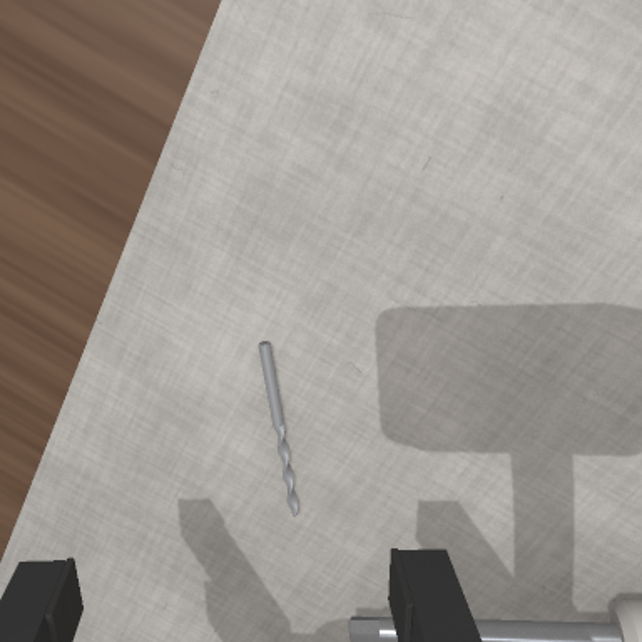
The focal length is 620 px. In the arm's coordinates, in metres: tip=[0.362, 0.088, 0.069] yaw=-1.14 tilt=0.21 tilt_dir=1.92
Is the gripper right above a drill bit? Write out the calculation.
Drill bit: at (278, 420)
Where the gripper would land: (283, 433)
Error right in the image ≈ -0.001 m
Error up in the image ≈ 0.005 m
Image right, in the arm's axes = (cos(yaw), sin(yaw)) = (cos(-1.14), sin(-1.14)) = (0.418, -0.909)
Image up, in the arm's axes = (-sin(yaw), cos(yaw)) = (0.909, 0.418)
Move = error right * image right + error up * image up = -0.001 * (0.418, -0.909) + 0.005 * (0.909, 0.418) = (0.004, 0.003) m
New position = tip + move = (0.362, 0.088) + (0.004, 0.003) = (0.366, 0.091) m
Distance to move = sqrt(0.004^2 + 0.003^2) = 0.005 m
Lined up (within 0.02 m)? 0.005 < 0.02, so yes
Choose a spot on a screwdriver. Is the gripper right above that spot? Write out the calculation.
Screwdriver: at (626, 624)
Where the gripper would land: (283, 433)
Error right in the image ≈ 0.103 m
Error up in the image ≈ -0.047 m
Image right, in the arm's axes = (cos(yaw), sin(yaw)) = (cos(-1.14), sin(-1.14)) = (0.418, -0.909)
Image up, in the arm's axes = (-sin(yaw), cos(yaw)) = (0.909, 0.418)
Move = error right * image right + error up * image up = 0.103 * (0.418, -0.909) + (-0.047) * (0.909, 0.418) = (0.000, -0.113) m
New position = tip + move = (0.362, 0.088) + (0.000, -0.113) = (0.362, -0.025) m
Distance to move = sqrt(0.000^2 + (-0.113)^2) = 0.113 m
Lined up (within 0.02 m)? 0.113 >= 0.02, so no
